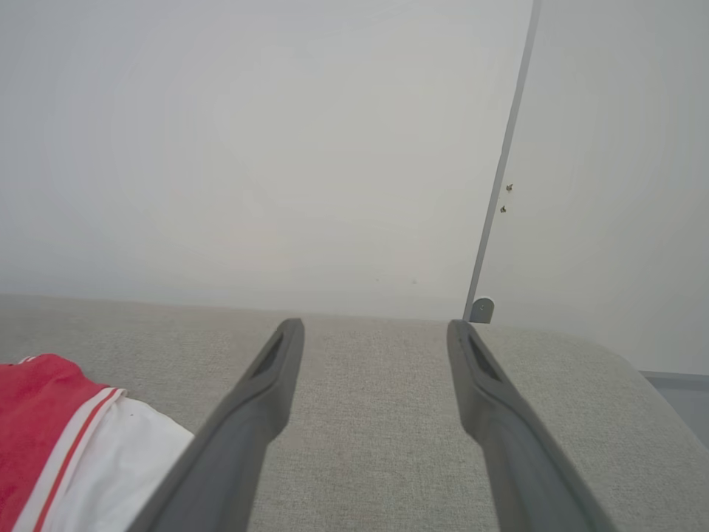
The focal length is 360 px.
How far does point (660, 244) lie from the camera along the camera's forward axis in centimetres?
61.4

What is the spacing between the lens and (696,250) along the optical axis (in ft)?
2.01

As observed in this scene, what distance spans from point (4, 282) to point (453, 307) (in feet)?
2.59

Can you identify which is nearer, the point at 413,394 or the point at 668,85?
the point at 413,394

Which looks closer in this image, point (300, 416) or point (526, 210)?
point (300, 416)

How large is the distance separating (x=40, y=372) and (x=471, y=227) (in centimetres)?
53.4

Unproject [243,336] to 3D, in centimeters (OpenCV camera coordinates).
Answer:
(-11.8, 7.6, 40.0)

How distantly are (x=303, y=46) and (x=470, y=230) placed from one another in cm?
35.2

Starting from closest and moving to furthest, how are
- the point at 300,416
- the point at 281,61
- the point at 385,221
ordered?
the point at 300,416
the point at 281,61
the point at 385,221

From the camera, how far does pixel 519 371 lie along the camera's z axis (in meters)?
0.38

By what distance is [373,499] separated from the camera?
247 mm

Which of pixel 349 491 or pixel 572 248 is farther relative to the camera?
pixel 572 248

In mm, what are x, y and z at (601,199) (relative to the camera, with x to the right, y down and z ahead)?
(411, -110, 590)

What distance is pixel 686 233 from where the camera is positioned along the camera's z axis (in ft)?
1.98

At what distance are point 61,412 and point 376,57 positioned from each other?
0.49m

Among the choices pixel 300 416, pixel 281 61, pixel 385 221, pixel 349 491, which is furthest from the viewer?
pixel 385 221

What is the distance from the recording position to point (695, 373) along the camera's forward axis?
2.380 ft

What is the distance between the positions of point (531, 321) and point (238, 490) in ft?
2.41

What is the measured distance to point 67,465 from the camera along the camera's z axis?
0.23m

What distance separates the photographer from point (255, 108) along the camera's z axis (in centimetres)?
51.0

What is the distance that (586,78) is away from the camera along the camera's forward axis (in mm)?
507

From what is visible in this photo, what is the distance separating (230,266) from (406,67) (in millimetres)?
405

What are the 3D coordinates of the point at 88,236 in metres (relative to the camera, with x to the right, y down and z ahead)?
(-0.430, -0.047, 0.606)
